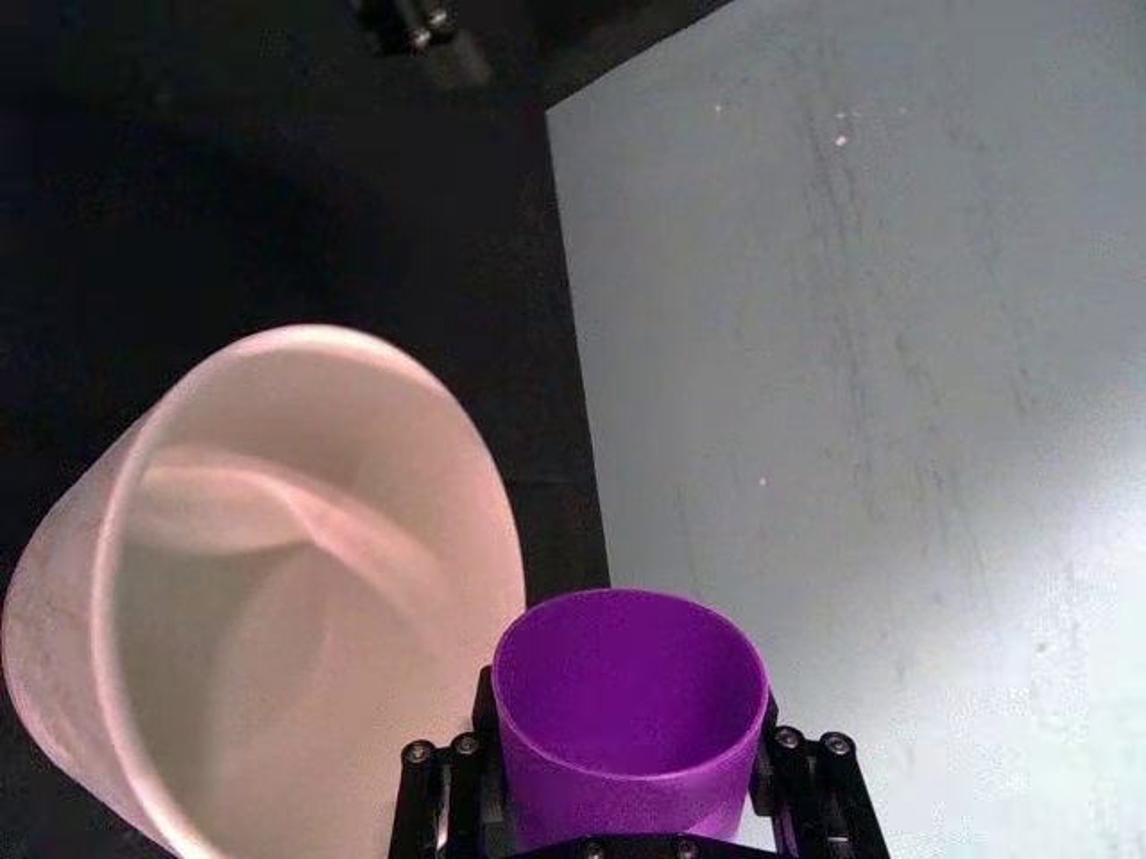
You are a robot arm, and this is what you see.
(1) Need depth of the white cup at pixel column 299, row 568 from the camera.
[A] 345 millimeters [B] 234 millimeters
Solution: B
